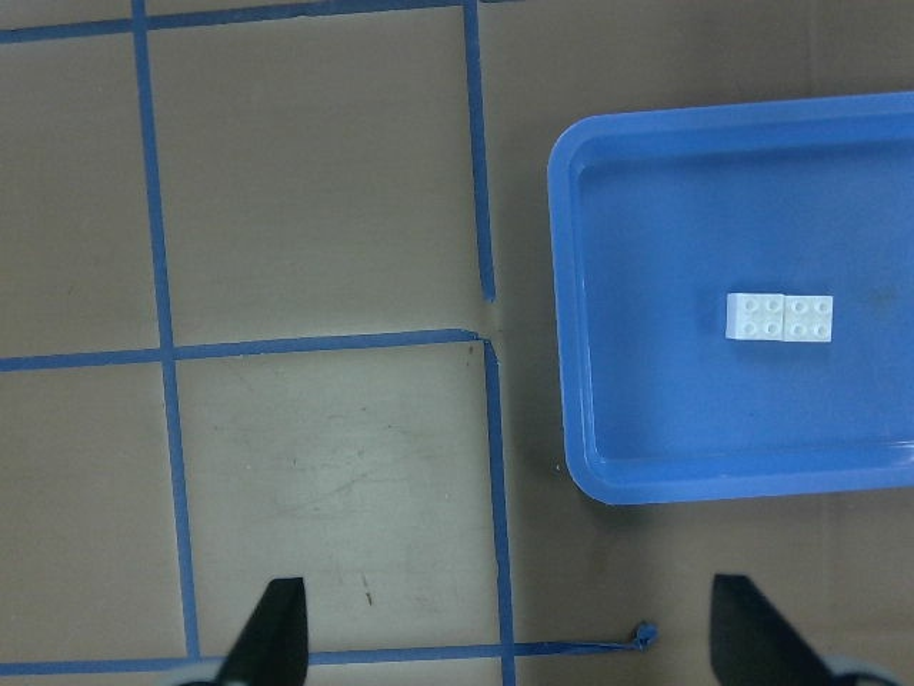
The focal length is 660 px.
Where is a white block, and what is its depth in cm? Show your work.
Position in the image: (753, 313)
Opposite edges: (727, 316), (783, 316)
Apparent size = 783 - 727 = 56 px
Actual size ≈ 3.7 cm
Distance = focal length · actual size / apparent size = 660 · 3.7 / 56 = 43.6 cm
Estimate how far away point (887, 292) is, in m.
0.476
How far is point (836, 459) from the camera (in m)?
0.472
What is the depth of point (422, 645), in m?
0.506
